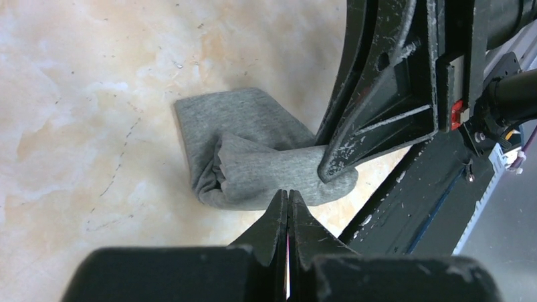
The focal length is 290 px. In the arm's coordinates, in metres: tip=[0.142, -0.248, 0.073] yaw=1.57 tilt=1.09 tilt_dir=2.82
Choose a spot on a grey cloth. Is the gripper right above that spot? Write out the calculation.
Grey cloth: pixel (255, 157)
Spot straight below the gripper: (243, 198)
Error right in the image ≈ -0.008 m (measured parallel to the ground, though from here the point appears right of the landing spot)
Error up in the image ≈ 0.023 m
Image right, in the arm's axes = (cos(yaw), sin(yaw)) = (cos(1.57), sin(1.57)) = (0.001, 1.000)
Image up, in the arm's axes = (-sin(yaw), cos(yaw)) = (-1.000, 0.001)
Move = error right * image right + error up * image up = -0.008 * (0.001, 1.000) + 0.023 * (-1.000, 0.001) = (-0.023, -0.008) m
Goal = tip + move = (0.142, -0.248) + (-0.023, -0.008) = (0.119, -0.256) m
Length of the move = sqrt((-0.023)^2 + (-0.008)^2) = 0.024 m
Lined up (within 0.02 m)? 0.024 >= 0.02, so no
